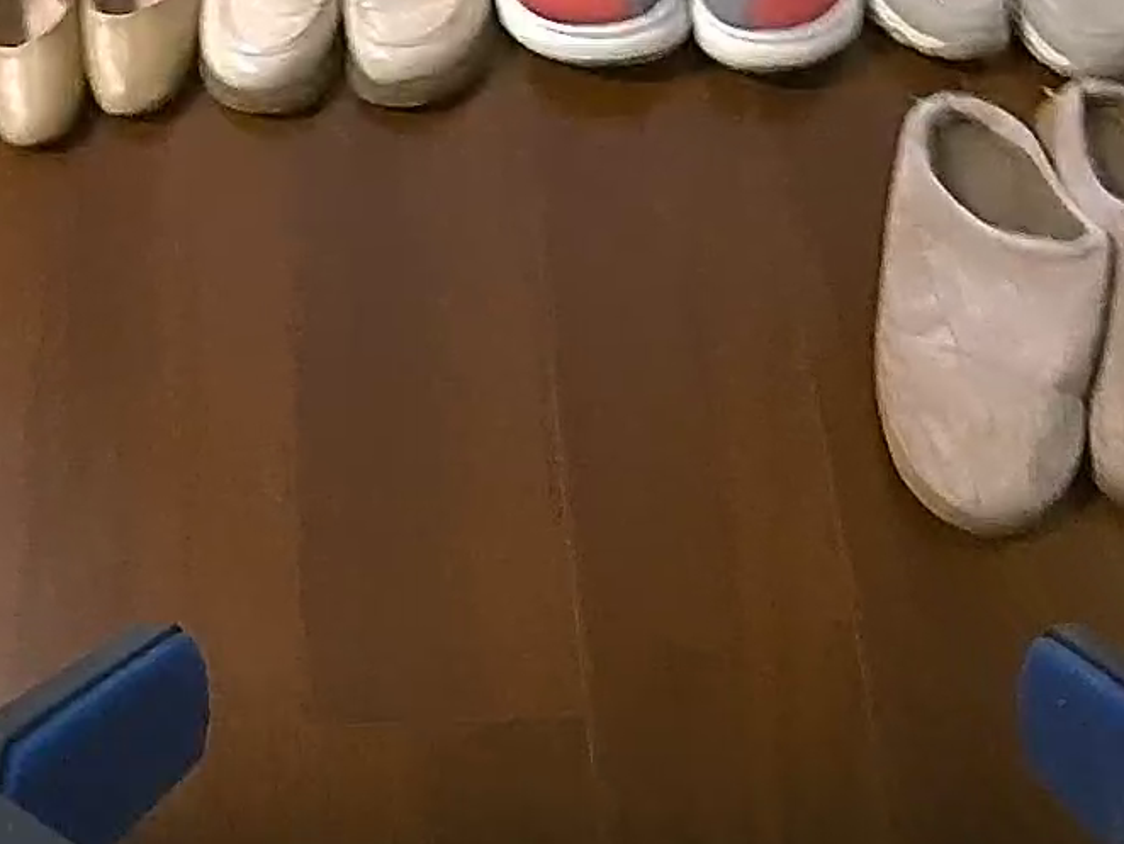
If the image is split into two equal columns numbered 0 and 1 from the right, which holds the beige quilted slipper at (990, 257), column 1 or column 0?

column 0

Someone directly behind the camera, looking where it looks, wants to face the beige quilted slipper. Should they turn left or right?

right

